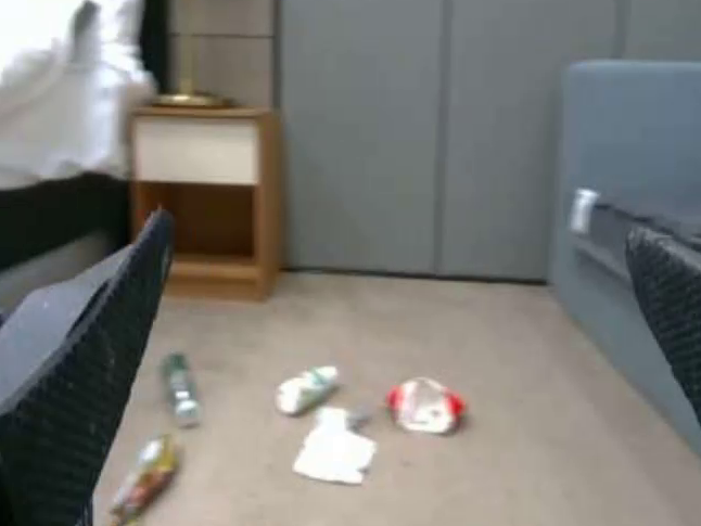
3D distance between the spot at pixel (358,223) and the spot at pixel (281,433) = 964 millimetres
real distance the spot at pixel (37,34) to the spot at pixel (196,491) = 822 millimetres
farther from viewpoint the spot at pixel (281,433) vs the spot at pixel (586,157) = The spot at pixel (586,157)
